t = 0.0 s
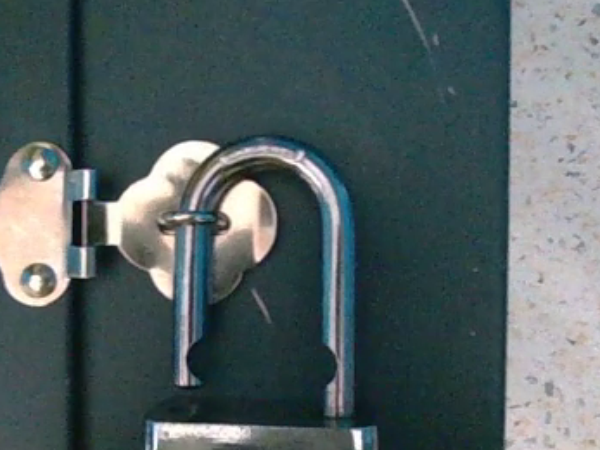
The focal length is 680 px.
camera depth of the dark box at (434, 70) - 9.4 centimetres
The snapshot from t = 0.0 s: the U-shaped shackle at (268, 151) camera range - 8.8 centimetres
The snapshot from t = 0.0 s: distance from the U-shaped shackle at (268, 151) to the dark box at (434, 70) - 2.6 centimetres
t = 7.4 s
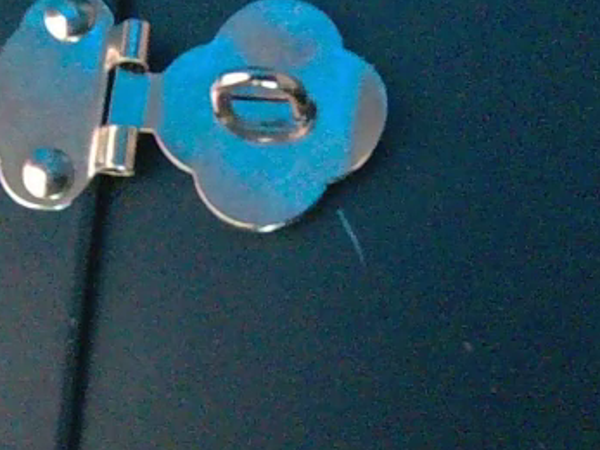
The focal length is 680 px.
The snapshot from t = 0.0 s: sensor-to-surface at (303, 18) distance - 9.5 centimetres
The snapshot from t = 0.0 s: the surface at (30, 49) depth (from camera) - 9.8 centimetres
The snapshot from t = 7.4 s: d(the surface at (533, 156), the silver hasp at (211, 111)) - 3.0 centimetres
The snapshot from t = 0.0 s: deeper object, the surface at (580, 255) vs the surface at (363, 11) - The surface at (580, 255)
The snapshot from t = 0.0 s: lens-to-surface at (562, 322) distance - 21.3 centimetres
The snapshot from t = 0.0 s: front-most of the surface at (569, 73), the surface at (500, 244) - The surface at (500, 244)
